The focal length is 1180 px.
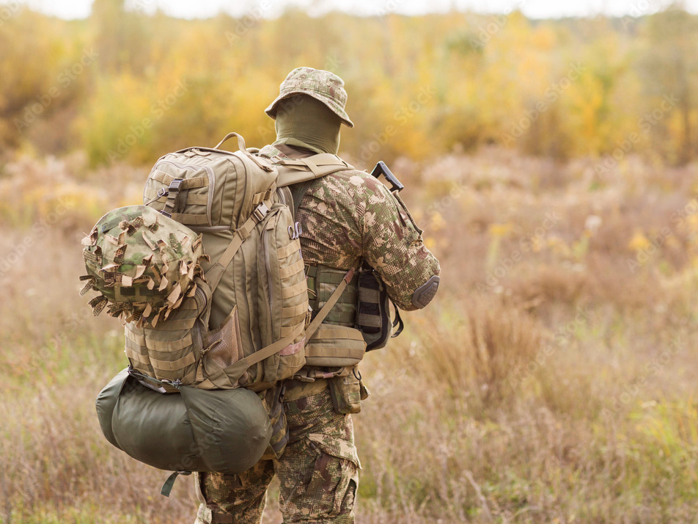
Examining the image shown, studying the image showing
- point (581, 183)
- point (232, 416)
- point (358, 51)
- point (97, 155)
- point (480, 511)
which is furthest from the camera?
point (358, 51)

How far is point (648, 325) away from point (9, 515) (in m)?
7.13

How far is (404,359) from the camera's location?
885cm

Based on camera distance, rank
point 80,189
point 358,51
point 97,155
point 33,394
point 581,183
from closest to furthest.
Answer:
point 33,394, point 80,189, point 581,183, point 97,155, point 358,51

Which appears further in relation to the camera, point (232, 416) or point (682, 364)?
point (682, 364)

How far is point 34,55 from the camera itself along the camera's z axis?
40472 mm

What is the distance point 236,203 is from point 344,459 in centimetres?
115

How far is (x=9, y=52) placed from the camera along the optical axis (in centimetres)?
3950

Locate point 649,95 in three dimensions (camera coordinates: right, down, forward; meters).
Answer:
(10.57, -5.86, 41.62)

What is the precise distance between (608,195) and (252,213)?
18.2 metres

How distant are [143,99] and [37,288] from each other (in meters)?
26.4

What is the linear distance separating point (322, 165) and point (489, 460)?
3.14 meters

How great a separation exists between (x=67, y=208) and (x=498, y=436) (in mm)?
10886

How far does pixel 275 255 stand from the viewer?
3.58m

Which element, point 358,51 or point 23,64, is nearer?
point 23,64

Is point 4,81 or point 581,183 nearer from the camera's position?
point 581,183

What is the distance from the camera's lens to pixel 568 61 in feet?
149

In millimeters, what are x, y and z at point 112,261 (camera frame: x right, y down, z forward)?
(-621, -1, 3106)

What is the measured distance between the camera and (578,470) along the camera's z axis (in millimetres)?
6175

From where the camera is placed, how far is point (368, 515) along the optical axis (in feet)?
19.5

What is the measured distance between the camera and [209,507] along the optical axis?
4481mm

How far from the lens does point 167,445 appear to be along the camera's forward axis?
343 cm

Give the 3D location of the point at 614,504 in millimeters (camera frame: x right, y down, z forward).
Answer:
(1320, 1203, 5882)
